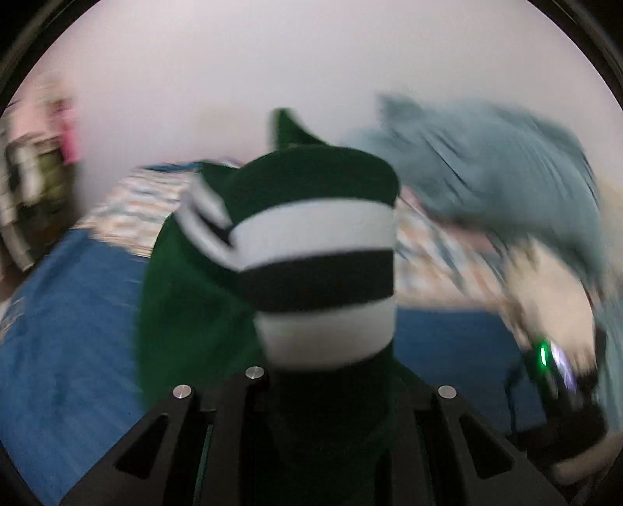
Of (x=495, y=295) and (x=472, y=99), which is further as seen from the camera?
(x=472, y=99)

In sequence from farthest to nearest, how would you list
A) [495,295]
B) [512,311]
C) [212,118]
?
[212,118]
[495,295]
[512,311]

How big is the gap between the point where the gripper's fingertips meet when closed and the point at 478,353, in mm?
399

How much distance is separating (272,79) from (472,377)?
1134 mm

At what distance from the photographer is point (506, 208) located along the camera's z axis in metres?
0.388

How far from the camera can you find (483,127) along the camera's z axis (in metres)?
0.424

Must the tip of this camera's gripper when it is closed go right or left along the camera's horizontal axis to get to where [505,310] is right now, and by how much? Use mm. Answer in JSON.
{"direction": "right", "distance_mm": 401}

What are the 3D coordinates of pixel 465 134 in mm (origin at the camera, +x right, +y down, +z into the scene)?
(391, -332, 455)

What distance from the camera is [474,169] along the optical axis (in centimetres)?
43.0

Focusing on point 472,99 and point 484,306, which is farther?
point 472,99

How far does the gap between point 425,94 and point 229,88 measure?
0.827m

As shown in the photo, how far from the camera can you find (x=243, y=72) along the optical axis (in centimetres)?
72.8

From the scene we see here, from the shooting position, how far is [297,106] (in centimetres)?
83.0

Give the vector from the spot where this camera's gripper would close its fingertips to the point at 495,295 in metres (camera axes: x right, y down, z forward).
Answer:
(0.437, 0.042, 0.316)

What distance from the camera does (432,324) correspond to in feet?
1.305

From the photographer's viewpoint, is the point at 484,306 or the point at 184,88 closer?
the point at 484,306

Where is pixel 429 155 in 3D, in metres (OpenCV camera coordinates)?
(0.330, -0.308, 0.575)

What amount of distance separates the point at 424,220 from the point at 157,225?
78.7cm

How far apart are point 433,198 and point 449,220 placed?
81mm

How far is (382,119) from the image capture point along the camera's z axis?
2.686ft

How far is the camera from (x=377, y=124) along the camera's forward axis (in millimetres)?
849

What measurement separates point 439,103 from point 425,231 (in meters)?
0.668

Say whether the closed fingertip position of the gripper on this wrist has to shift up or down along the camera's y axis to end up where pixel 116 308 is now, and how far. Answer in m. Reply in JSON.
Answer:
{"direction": "down", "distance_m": 0.059}

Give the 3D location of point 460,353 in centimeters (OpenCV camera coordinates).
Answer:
(26.2, 16.1, 34.5)

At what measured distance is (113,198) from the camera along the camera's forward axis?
700 millimetres

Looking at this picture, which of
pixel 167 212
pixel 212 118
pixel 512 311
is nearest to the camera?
pixel 512 311

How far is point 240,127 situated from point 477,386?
116.0 centimetres
